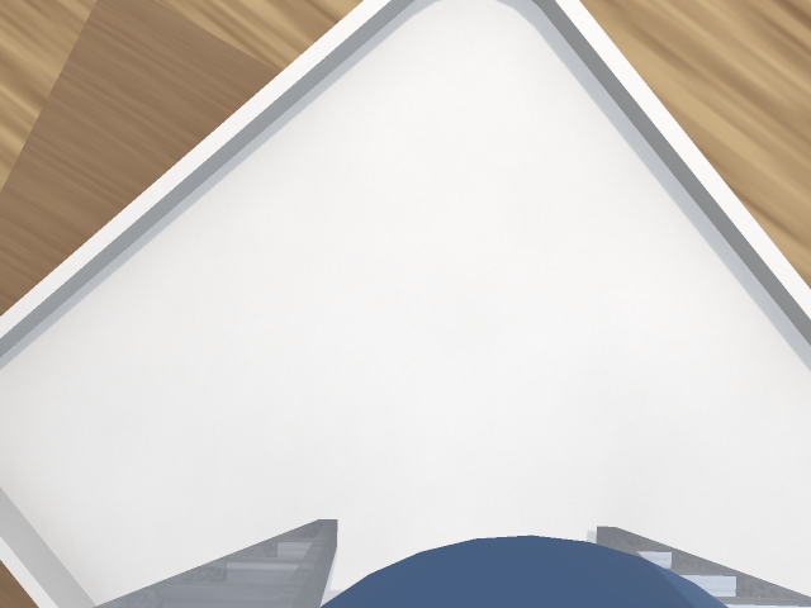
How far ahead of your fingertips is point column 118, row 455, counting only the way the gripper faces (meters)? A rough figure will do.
0.01 m

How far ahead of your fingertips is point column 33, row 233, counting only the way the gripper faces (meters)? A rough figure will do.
0.01 m

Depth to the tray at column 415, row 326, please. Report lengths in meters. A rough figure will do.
0.13 m

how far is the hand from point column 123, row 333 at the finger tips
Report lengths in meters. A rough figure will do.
0.09 m

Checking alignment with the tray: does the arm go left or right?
left

